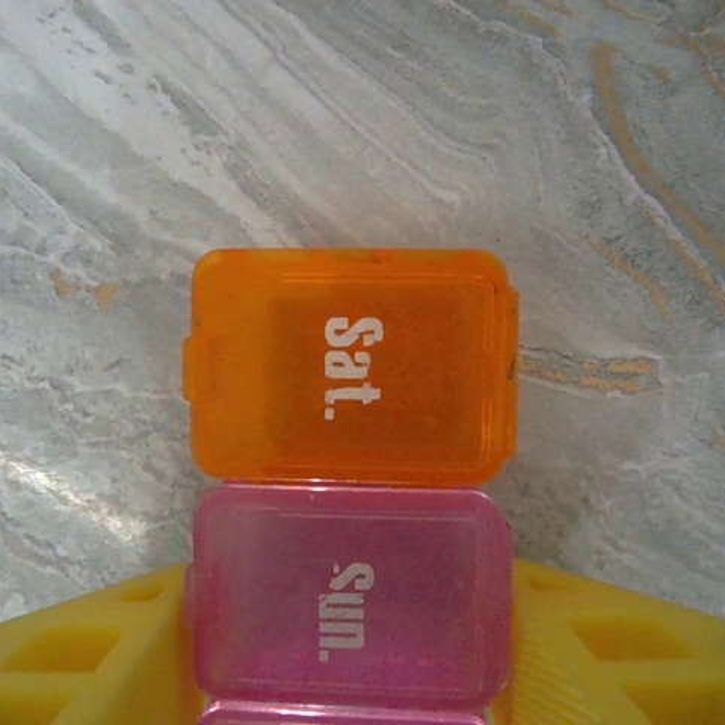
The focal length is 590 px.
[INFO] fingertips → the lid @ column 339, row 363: 0.041 m.
